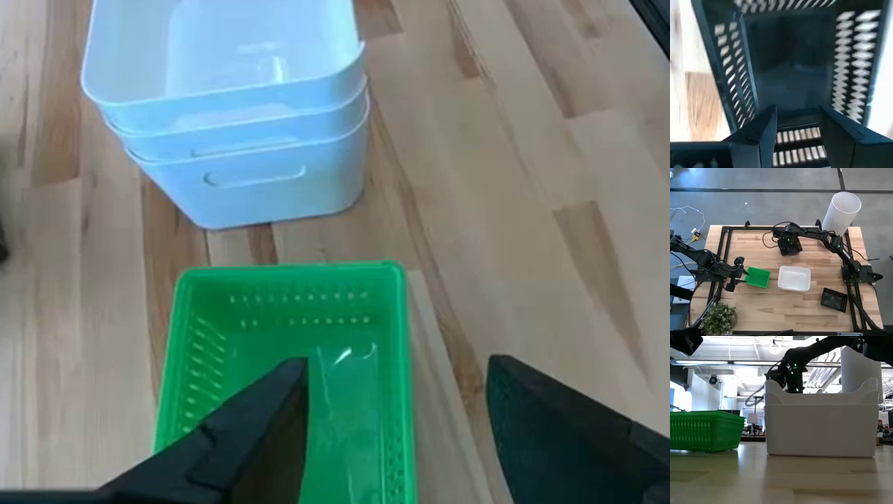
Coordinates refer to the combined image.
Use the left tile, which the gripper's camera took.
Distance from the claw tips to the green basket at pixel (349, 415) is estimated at 19.3 centimetres.
